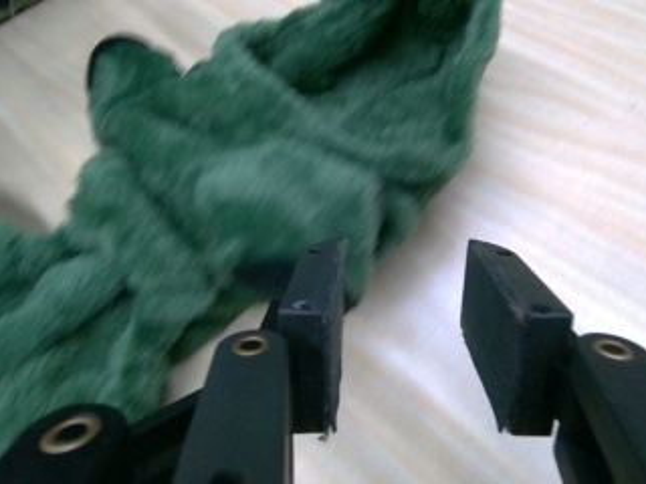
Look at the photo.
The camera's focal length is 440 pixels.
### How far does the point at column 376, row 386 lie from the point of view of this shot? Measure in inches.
6.0

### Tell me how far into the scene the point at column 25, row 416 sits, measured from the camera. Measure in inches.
5.5

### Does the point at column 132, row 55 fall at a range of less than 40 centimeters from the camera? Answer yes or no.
Yes.

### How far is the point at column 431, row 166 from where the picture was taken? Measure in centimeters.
13.2

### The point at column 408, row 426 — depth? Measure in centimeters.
14.4

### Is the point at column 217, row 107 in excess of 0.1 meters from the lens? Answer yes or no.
Yes.

